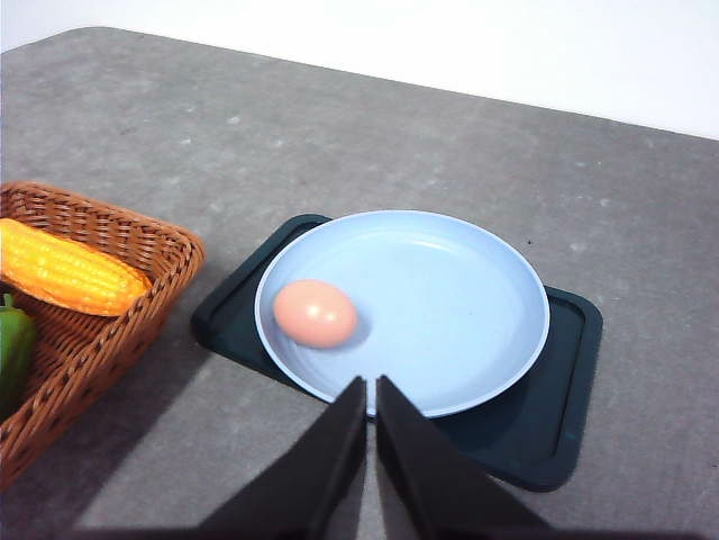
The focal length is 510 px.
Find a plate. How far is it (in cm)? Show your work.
Position in the image: (451, 303)
Edges: (258, 288), (546, 333)
Apparent size = √((546 - 258)² + (333 - 288)²) = 291 px
Physical size ≈ 19.4 cm
Depth = focal length × physical size / apparent size = 510 × 19.4 / 291 = 34.0 cm
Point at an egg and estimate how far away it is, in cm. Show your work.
Position in the image: (316, 314)
Edges: (273, 313), (356, 313)
Apparent size = 356 - 273 = 83 px
Physical size ≈ 5.3 cm
Depth = focal length × physical size / apparent size = 510 × 5.3 / 83 = 32.6 cm
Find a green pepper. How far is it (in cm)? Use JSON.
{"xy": [18, 332], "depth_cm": 30.3}
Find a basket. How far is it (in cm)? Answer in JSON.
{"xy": [158, 246], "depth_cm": 35.3}
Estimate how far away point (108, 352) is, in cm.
27.2
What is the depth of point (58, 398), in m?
0.251
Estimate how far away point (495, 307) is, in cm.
36.7
